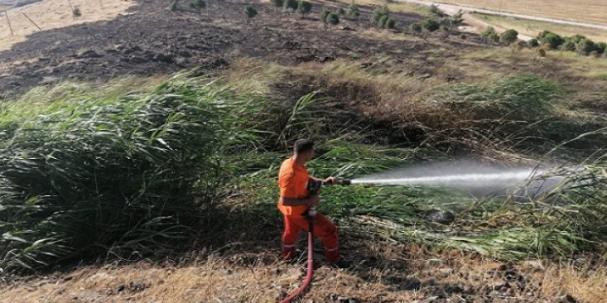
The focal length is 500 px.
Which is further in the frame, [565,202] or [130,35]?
[130,35]

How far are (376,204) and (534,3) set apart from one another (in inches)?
1647

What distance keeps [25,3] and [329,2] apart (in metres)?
26.2

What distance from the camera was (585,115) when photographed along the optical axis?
8.72 meters

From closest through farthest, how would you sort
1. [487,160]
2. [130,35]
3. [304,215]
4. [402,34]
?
[304,215] < [487,160] < [130,35] < [402,34]

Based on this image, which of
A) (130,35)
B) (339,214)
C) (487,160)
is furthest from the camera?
(130,35)

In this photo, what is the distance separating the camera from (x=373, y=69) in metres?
10.2

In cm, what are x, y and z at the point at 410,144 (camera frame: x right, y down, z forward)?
(165, -11, 783)

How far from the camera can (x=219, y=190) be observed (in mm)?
5730

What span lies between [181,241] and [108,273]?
0.82m

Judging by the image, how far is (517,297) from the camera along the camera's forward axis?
12.4ft

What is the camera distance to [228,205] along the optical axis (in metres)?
5.51

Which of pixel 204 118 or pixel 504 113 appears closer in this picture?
pixel 204 118

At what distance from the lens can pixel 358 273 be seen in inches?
166

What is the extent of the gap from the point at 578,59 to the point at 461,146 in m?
11.9

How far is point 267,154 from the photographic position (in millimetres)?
6522

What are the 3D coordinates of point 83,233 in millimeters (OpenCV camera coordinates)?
(-2186, 810, 4945)

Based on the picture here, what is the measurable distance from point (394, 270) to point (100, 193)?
9.82 ft

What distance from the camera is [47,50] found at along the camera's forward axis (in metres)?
17.1

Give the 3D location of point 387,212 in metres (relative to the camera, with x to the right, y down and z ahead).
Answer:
(0.86, 0.63, 5.23)

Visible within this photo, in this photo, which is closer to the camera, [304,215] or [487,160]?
[304,215]

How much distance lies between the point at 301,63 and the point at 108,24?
1439cm

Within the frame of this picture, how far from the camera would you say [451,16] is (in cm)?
3328
